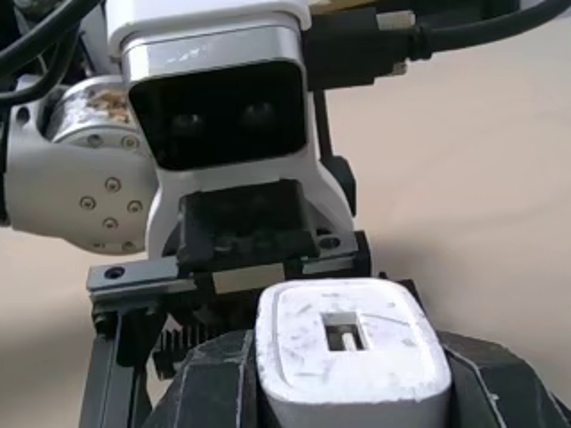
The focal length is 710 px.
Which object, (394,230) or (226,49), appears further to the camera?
(394,230)

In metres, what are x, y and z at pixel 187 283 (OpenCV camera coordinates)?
(-0.025, 0.018, 0.179)

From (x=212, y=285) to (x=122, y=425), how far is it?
45 mm

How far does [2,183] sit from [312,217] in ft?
0.44

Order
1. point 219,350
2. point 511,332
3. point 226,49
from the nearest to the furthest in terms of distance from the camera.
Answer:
point 219,350 < point 226,49 < point 511,332

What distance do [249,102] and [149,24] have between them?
0.03 metres

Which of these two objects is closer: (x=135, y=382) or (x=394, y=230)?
(x=135, y=382)

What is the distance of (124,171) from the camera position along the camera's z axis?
0.27 metres

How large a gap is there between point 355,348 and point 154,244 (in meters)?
0.15

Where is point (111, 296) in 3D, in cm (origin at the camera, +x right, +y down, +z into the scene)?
(-4.3, 2.1, 17.6)

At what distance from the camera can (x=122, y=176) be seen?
268 millimetres

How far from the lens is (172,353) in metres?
0.19

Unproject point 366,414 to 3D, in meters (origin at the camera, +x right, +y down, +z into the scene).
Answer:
(0.008, 0.021, 0.072)

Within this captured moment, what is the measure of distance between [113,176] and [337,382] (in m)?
0.21

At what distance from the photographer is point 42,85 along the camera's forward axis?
0.24 m

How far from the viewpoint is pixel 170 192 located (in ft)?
0.67

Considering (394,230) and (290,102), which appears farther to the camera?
(394,230)

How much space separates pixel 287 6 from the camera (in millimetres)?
163

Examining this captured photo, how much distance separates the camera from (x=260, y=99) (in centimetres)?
17.1

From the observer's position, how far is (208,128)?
17.6 centimetres

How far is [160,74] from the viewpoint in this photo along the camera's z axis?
0.16m

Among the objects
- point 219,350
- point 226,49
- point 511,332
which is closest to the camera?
point 219,350
